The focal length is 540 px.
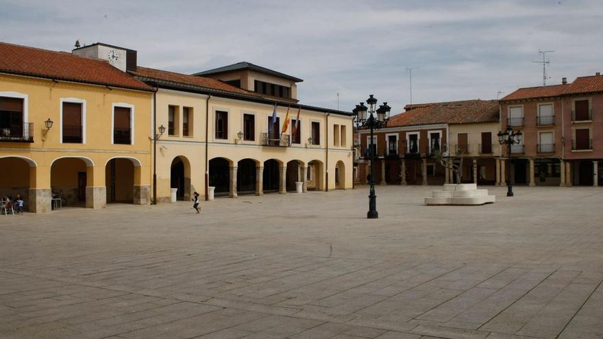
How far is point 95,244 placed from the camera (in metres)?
13.8

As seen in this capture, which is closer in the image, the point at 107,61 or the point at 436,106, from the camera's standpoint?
the point at 107,61

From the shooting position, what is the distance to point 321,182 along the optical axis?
45688mm

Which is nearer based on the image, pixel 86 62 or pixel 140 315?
pixel 140 315

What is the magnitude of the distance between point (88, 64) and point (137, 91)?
337 cm

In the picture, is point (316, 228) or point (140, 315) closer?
point (140, 315)

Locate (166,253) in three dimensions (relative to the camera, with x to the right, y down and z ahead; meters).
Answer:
(-3.00, 1.86, 12.03)

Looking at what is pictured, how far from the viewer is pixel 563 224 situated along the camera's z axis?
55.5ft

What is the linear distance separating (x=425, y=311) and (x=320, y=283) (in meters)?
2.22

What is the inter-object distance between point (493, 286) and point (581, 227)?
9.61 metres

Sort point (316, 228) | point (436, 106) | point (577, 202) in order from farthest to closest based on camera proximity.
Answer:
point (436, 106) > point (577, 202) > point (316, 228)

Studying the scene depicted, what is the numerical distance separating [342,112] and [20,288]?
40226 millimetres

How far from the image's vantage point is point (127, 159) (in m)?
32.6

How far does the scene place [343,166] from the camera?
158 ft

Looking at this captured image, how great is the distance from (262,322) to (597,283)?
5.16 m

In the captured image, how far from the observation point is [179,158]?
35.3 m

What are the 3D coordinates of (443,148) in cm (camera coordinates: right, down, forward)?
(1555, -232, 5928)

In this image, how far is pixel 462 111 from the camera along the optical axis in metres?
60.9

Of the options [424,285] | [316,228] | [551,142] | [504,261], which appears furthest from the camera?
[551,142]

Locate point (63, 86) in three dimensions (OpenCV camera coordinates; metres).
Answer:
(-11.67, -4.06, 26.56)

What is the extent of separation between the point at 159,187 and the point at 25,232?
557 inches

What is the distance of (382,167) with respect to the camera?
63.9 meters

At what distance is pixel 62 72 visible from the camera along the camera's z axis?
27109 mm
